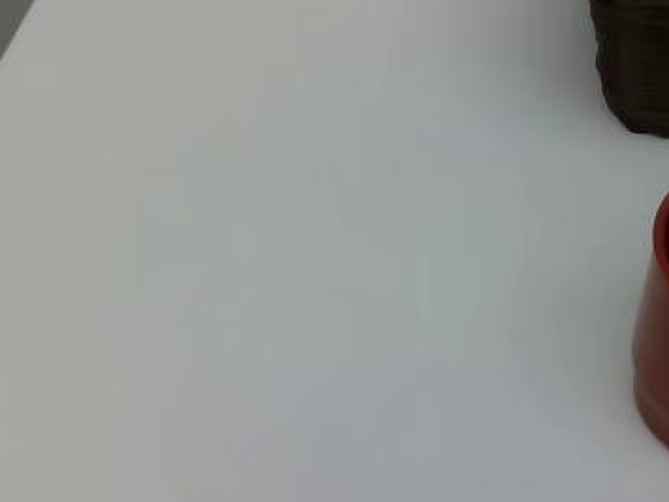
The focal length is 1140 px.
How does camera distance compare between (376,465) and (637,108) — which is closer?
(376,465)

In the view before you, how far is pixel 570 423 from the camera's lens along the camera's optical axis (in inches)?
16.34

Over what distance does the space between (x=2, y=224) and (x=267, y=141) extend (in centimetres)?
11.7

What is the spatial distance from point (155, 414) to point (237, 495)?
0.153ft

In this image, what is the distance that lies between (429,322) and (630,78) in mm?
142

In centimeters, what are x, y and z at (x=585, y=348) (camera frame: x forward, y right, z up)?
(43.7, 9.7, -3.8)

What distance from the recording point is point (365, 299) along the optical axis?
455mm

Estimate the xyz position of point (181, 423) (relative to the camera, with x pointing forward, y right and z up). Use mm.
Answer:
(420, -55, -63)

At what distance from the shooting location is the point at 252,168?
19.89 inches

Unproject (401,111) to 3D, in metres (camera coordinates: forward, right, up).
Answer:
(0.527, 0.031, 0.064)

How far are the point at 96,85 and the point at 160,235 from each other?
10.1 centimetres

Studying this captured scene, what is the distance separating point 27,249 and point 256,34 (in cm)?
16.2

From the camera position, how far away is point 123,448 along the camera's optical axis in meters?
0.414

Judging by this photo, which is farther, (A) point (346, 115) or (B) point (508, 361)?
(A) point (346, 115)

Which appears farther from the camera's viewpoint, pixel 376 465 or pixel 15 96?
pixel 15 96

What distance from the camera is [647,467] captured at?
0.402m

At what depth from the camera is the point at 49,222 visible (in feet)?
1.596

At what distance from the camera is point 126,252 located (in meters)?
0.475

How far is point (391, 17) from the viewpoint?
57.3 cm

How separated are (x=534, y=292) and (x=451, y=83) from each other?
129mm

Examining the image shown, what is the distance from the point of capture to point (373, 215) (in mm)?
485
